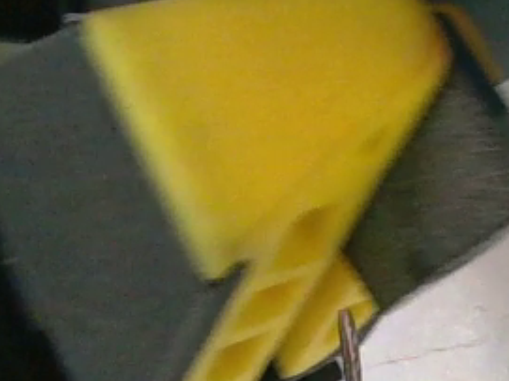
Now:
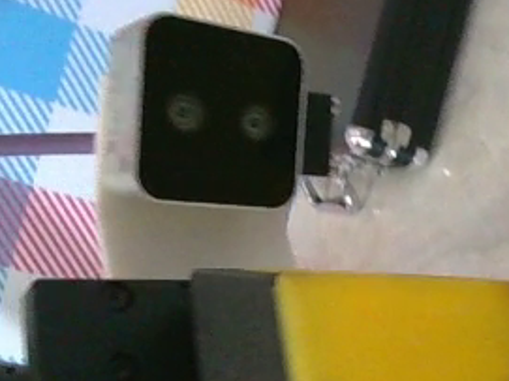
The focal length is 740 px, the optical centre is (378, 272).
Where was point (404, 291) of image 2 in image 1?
moved
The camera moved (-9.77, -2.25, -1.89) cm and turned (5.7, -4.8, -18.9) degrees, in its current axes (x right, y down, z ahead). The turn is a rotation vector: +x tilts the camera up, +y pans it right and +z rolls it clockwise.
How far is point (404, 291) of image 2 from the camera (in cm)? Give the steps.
Match in image 1: it moved, so can't triangulate
Estimated depth ≈ 10.8 cm
